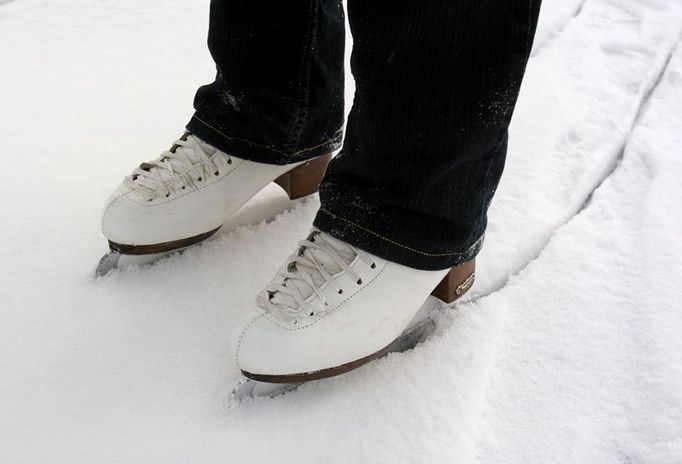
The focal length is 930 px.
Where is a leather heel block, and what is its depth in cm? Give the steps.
Pixel: (304, 177)
Endpoints: (285, 191), (331, 159)
Size in the image = √((331 - 285)² + (191 - 159)²) = 56 px
True size ≈ 6.3 cm
Distance from the camera = focal length × true size / size in the image = 930 × 6.3 / 56 = 104.6 cm
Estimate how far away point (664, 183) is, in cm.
110.6
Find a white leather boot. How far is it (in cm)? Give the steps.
Pixel: (334, 310)
Endpoints: (234, 350), (472, 260)
Size in the image = √((472 - 234)² + (350 - 260)²) = 254 px
True size ≈ 23.1 cm
Distance from the camera = focal length × true size / size in the image = 930 × 23.1 / 254 = 84.6 cm
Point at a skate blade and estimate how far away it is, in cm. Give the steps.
Pixel: (282, 388)
Endpoints: (230, 400), (434, 326)
Size in the image = √((434 - 230)² + (400 - 326)²) = 217 px
True size ≈ 21.2 cm
Distance from the camera = focal length × true size / size in the image = 930 × 21.2 / 217 = 90.9 cm
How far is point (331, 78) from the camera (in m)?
0.97
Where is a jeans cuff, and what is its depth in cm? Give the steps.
Pixel: (393, 244)
Endpoints: (315, 224), (471, 258)
Size in the image = √((471 - 315)² + (258 - 224)²) = 160 px
True size ≈ 14.5 cm
Distance from the camera = focal length × true size / size in the image = 930 × 14.5 / 160 = 84.3 cm
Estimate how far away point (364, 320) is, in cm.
84.0
